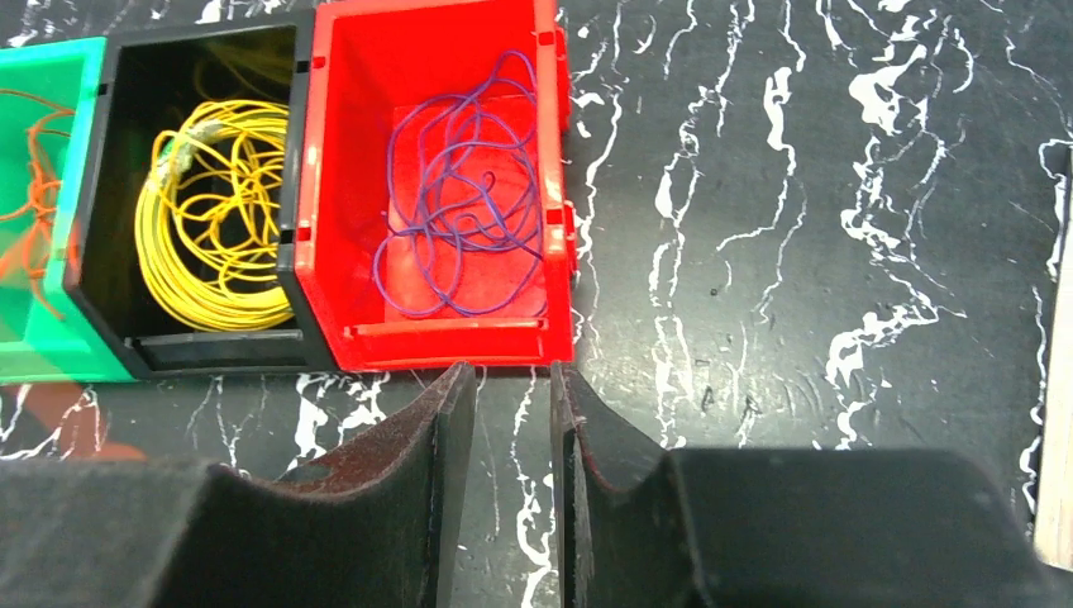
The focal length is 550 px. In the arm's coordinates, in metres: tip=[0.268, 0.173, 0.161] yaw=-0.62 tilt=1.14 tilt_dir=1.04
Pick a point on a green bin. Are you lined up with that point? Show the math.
Green bin: at (53, 348)
Going straight down, the gripper lands at: (569, 413)
Gap right in the image ≈ -0.270 m
Gap up in the image ≈ 0.034 m
Image right, in the arm's axes = (cos(yaw), sin(yaw)) = (cos(-0.62), sin(-0.62)) = (0.814, -0.581)
Image up, in the arm's axes = (-sin(yaw), cos(yaw)) = (0.581, 0.814)
Move = gap right × image right + gap up × image up = -0.270 × (0.814, -0.581) + 0.034 × (0.581, 0.814) = (-0.200, 0.185) m
New position = tip + move = (0.268, 0.173) + (-0.200, 0.185) = (0.068, 0.358) m
Length of the move = √((-0.200)² + 0.185²) = 0.272 m
Lined up (within 0.02 m)? 0.272 ≥ 0.02, so no
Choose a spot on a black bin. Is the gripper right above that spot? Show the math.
Black bin: at (166, 63)
Going straight down, the gripper lands at: (569, 413)
Gap right in the image ≈ -0.209 m
Gap up in the image ≈ 0.185 m
Image right, in the arm's axes = (cos(yaw), sin(yaw)) = (cos(-0.62), sin(-0.62)) = (0.814, -0.581)
Image up, in the arm's axes = (-sin(yaw), cos(yaw)) = (0.581, 0.814)
Move = gap right × image right + gap up × image up = -0.209 × (0.814, -0.581) + 0.185 × (0.581, 0.814) = (-0.063, 0.272) m
New position = tip + move = (0.268, 0.173) + (-0.063, 0.272) = (0.205, 0.445) m
Length of the move = √((-0.063)² + 0.272²) = 0.279 m
Lined up (within 0.02 m)? 0.279 ≥ 0.02, so no
